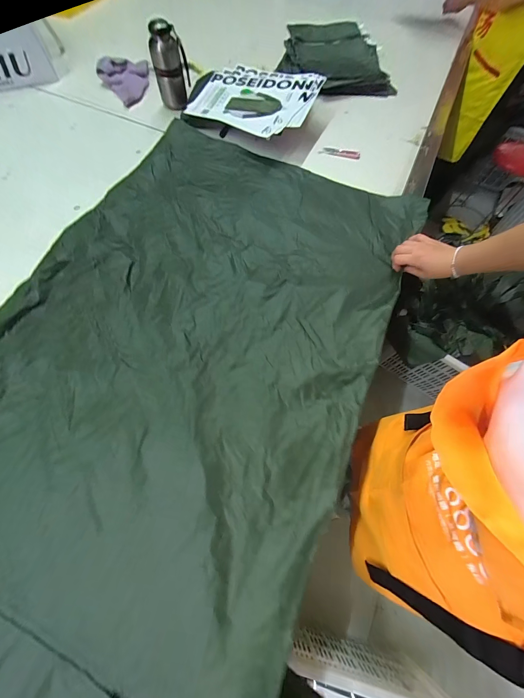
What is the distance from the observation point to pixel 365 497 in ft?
1.876

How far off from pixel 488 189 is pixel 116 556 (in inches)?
112.34

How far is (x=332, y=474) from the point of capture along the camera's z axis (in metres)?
0.395

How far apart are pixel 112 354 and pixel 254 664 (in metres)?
0.467

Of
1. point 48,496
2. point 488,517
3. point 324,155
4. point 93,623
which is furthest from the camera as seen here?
point 324,155

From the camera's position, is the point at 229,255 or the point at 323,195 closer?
the point at 229,255

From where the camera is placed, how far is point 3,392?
44.2cm

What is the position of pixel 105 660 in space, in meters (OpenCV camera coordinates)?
(-0.189, 0.377, 0.322)

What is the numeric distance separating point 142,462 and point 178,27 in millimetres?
2835

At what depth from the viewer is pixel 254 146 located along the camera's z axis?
69.1cm

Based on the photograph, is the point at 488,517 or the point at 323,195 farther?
the point at 323,195

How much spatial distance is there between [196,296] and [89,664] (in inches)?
20.87

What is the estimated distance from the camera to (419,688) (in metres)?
0.725

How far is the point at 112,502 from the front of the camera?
384 millimetres

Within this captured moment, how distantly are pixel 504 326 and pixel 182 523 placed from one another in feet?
5.008

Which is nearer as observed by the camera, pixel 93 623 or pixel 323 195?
pixel 93 623

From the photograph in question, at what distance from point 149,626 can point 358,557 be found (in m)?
0.471

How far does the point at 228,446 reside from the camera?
1.370ft

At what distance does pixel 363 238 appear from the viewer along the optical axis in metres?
0.597

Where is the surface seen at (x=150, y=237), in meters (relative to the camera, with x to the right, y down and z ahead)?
(-0.240, -0.239, 0.571)

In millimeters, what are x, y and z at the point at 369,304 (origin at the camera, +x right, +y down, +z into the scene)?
(213, -89, 529)

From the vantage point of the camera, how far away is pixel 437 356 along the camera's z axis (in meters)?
1.026

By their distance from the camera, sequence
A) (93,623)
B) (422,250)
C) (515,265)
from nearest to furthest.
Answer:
(93,623)
(515,265)
(422,250)
